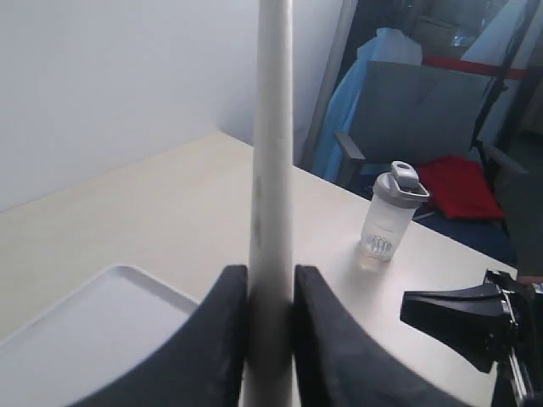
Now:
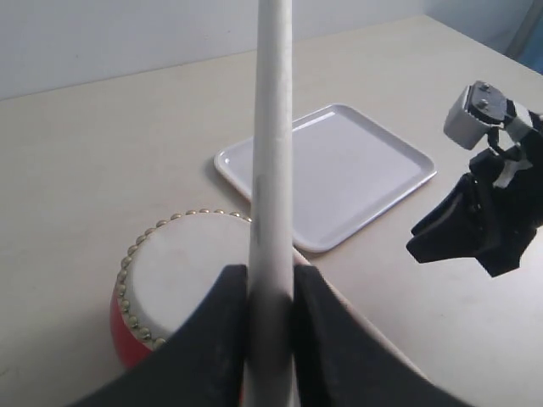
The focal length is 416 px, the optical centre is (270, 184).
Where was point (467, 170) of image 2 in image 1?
hidden
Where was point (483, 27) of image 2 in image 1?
hidden
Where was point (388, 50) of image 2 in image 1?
[180, 182]
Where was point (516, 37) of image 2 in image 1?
[309, 136]
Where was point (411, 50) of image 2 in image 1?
[205, 178]
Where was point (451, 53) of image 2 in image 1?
[244, 176]
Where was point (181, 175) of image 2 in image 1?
out of view
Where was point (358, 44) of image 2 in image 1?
[148, 179]
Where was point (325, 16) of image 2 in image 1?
[105, 156]
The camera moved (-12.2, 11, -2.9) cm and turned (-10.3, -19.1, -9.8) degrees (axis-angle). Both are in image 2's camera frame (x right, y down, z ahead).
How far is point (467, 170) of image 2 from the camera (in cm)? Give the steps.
Match in image 1: hidden, so can't triangulate
Depth by eye ≈ 58.3 cm
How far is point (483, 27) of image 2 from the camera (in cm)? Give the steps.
Match in image 1: hidden, so can't triangulate
Depth by eye ≈ 122.3 cm
